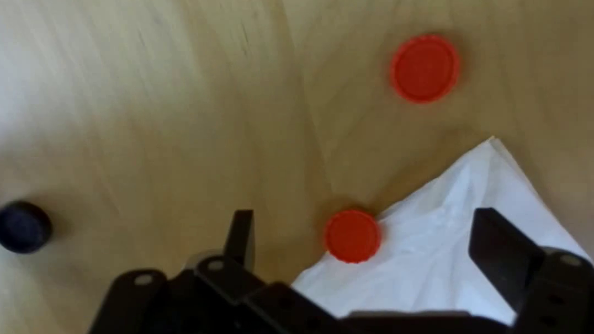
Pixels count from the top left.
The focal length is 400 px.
As the crow flies, the red disc at (x=352, y=236) to the white crumpled napkin at (x=446, y=263) is 6.0 cm.
The red disc at (x=352, y=236) is at a depth of 22.7 cm.
The real-world distance between the point at (x=46, y=183) and the point at (x=321, y=329) is approximately 20.2 cm.
The camera is separated from the white crumpled napkin at (x=446, y=263) by 23.8 cm.
Between the point at (x=72, y=52) and the point at (x=458, y=301), the object deeper in the scene is the point at (x=458, y=301).
The depth at the point at (x=404, y=74) is 19.7 cm.
In the real scene, the point at (x=72, y=52) and the point at (x=519, y=224) are separated by 25.1 cm, point to point.
From where the picture was taken, the point at (x=184, y=127) is about 21.1 cm away.
